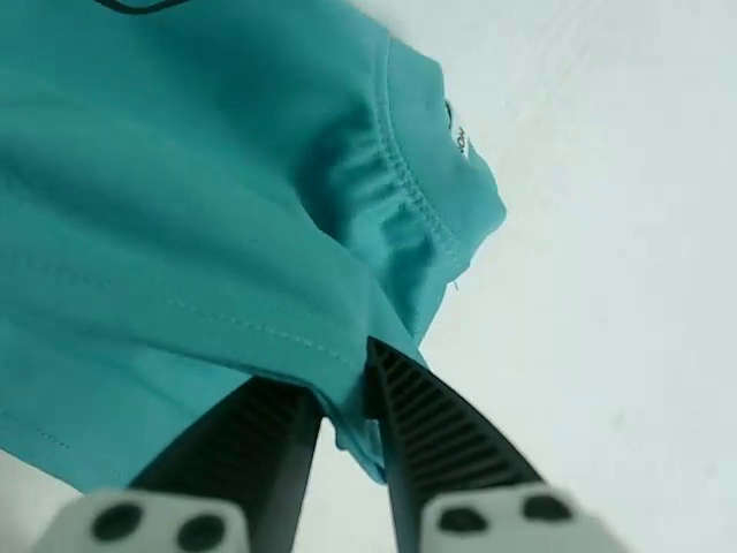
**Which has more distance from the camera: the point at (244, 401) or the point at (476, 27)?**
the point at (476, 27)

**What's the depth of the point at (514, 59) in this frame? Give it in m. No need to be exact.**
~0.21 m

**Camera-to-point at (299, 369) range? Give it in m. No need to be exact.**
~0.12 m

